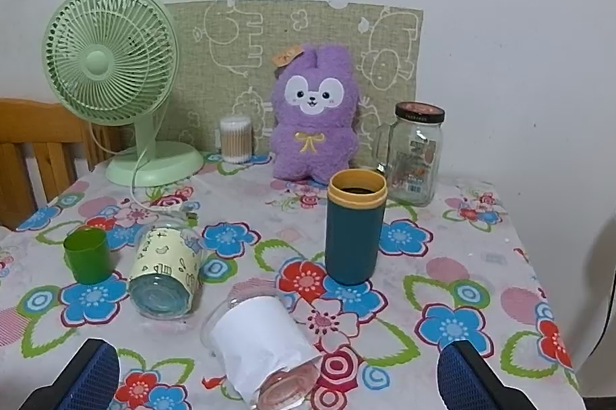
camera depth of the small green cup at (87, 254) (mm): 413
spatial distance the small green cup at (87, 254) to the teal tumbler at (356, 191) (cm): 29
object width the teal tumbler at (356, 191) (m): 0.06
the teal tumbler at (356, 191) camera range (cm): 42
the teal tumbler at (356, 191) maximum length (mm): 123
